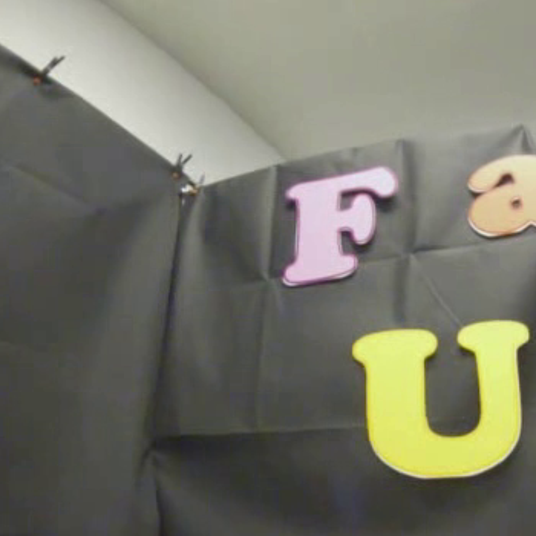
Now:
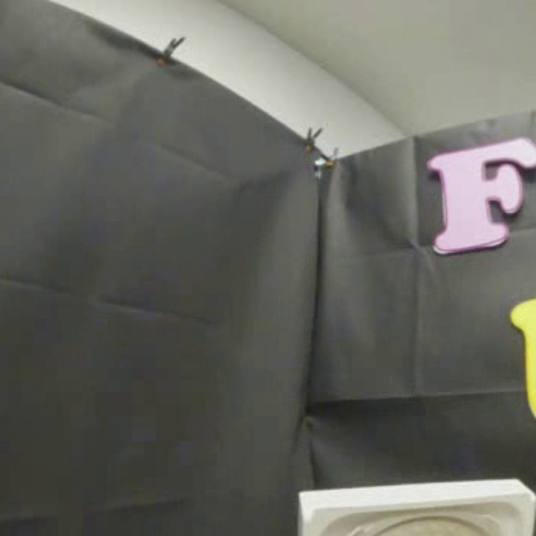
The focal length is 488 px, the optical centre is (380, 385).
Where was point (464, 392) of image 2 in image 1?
[305, 428]
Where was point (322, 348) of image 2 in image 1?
[168, 381]
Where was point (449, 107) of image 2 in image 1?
[327, 134]
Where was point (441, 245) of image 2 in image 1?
[290, 277]
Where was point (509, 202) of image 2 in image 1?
[361, 233]
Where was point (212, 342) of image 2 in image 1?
[53, 372]
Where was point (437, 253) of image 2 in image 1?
[285, 285]
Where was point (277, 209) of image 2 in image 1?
[134, 236]
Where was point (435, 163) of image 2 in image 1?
[293, 192]
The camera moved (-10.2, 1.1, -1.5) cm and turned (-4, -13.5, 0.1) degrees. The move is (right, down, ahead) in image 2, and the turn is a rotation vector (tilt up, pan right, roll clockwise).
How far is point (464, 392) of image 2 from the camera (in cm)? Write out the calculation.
Match in image 1: (305, 428)
Lens distortion: too large to triangulate
Depth by eye ≈ 104.9 cm
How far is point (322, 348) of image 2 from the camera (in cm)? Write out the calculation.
Match in image 1: (168, 381)
Lens distortion: too large to triangulate
Depth by eye ≈ 128.1 cm
